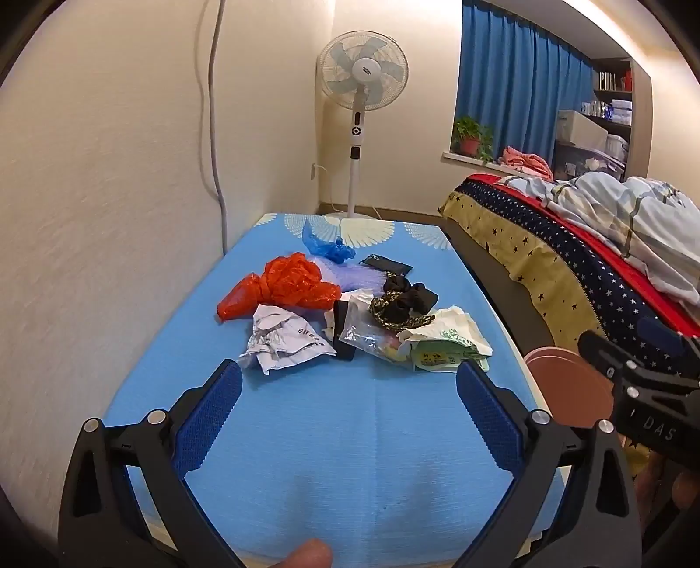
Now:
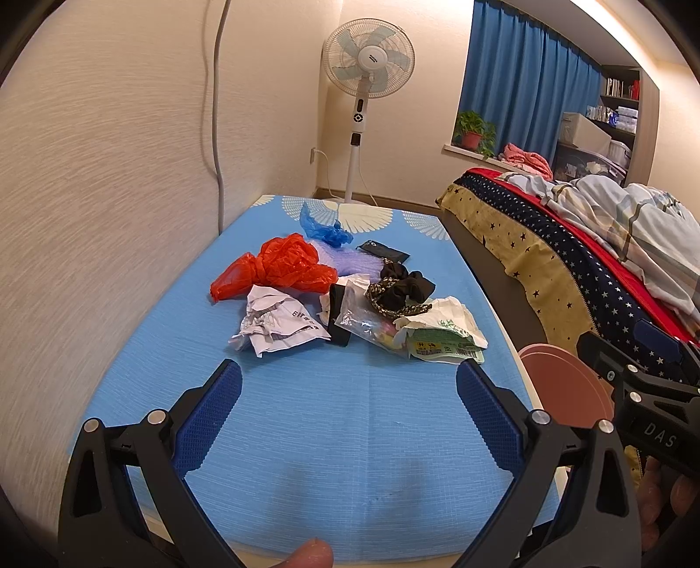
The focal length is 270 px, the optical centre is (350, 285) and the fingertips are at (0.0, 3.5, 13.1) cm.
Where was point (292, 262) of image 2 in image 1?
[295, 281]
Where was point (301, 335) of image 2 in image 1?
[306, 352]
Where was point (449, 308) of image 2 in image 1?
[452, 318]
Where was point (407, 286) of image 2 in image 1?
[410, 298]
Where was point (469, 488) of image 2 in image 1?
[478, 494]
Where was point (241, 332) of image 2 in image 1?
[248, 351]
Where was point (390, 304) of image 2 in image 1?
[394, 317]
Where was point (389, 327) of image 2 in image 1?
[392, 339]
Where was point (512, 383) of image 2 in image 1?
[517, 387]
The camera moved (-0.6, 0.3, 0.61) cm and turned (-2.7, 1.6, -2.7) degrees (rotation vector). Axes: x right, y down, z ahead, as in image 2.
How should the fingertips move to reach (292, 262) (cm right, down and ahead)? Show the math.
Match in image 1: (295, 281)
Lens distortion: small
Without the rotation = (295, 281) rotated by (2.7, -1.6, 2.7) degrees = (288, 265)
Disparity in x = 288 - 292 = -4 px, too small to triangulate
Depth by eye ≈ 30.3 cm
Right of the camera = (x - centre x) × depth / focal length = (292 - 350) × 30.3 / 270 = -6.5 cm
Down from the camera = (y - centre y) × depth / focal length = (262 - 285) × 30.3 / 270 = -2.6 cm
Offset = (right, down, depth) - fingertips = (-6.5, -2.6, 30.3) - (0.0, 3.5, 13.1) = (-6.5, -6.1, 17.2) cm
If I closed now, would that point be between the fingertips? no
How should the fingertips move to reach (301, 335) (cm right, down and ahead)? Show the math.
Match in image 1: (306, 352)
Lens distortion: small
Without the rotation = (306, 352) rotated by (2.7, -1.6, 2.7) degrees = (296, 337)
Disparity in x = 296 - 301 = -5 px, too small to triangulate
Depth by eye ≈ 26.3 cm
Right of the camera ≈ -4.9 cm
Down from the camera ≈ 5.0 cm
Offset = (right, down, depth) - fingertips = (-4.9, 5.0, 26.3) - (0.0, 3.5, 13.1) = (-4.9, 1.5, 13.2) cm
If I closed now, would that point be between the fingertips? no
